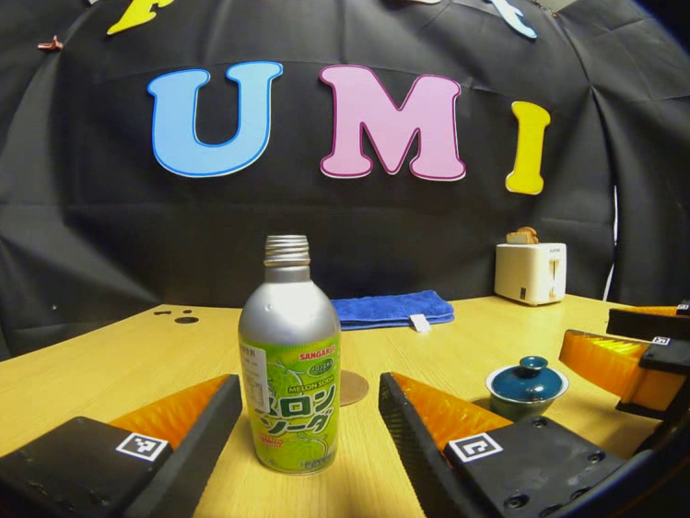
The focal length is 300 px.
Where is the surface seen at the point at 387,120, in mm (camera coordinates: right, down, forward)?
(101, -340, 576)

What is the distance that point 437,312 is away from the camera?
0.58m

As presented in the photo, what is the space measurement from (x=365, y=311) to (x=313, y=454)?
0.43 m

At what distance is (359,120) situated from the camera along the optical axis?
0.57 metres

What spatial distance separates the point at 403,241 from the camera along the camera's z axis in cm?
64.7

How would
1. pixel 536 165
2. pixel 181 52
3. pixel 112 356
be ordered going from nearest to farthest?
pixel 112 356
pixel 181 52
pixel 536 165

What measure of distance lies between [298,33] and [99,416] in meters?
0.88

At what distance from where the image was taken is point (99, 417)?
178mm

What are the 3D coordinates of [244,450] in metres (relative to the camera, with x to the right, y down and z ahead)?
(-0.077, 0.187, 0.191)

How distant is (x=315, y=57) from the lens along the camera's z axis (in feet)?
1.72

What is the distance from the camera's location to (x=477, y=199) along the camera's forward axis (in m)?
0.65

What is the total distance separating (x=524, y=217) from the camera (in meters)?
0.68

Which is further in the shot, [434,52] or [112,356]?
[434,52]

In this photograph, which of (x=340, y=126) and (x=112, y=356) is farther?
(x=340, y=126)

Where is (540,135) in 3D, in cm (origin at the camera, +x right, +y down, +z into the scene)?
(56.5, -37.1, 62.8)

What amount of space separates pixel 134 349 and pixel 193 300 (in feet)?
0.82

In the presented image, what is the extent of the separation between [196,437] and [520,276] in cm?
71.9

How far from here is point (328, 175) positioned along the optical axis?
58.7 cm

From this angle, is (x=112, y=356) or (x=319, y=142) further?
(x=319, y=142)

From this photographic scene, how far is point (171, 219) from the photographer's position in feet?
1.83

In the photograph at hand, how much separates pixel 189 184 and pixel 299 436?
585 mm

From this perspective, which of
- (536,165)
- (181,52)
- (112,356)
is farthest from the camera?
(536,165)

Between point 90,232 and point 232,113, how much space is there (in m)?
0.48
